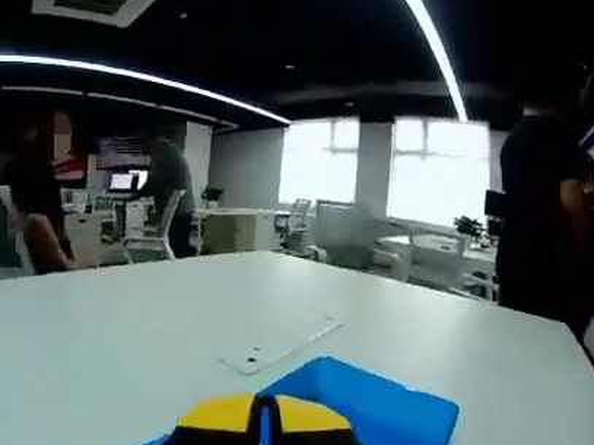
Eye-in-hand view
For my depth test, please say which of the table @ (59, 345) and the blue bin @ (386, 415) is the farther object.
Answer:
the table
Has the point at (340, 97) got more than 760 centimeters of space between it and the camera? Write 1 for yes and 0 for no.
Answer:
0
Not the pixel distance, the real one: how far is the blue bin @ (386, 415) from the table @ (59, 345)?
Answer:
43.7 centimeters
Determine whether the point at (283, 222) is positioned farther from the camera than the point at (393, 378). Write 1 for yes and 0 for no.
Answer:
1
